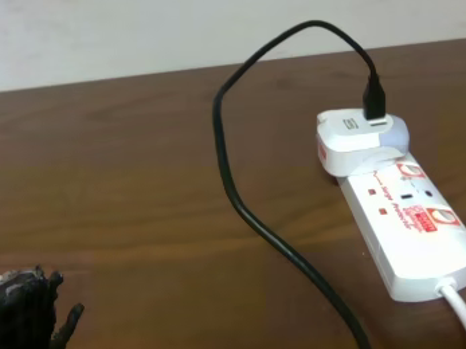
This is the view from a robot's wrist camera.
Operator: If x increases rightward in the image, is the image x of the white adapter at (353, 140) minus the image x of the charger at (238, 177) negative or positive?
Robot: positive
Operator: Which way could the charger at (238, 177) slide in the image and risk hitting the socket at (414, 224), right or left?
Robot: right
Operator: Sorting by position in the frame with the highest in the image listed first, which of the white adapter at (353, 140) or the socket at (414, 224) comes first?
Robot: the white adapter
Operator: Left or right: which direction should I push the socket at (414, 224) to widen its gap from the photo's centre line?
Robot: right
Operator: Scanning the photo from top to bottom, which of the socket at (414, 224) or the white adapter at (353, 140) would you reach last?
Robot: the socket
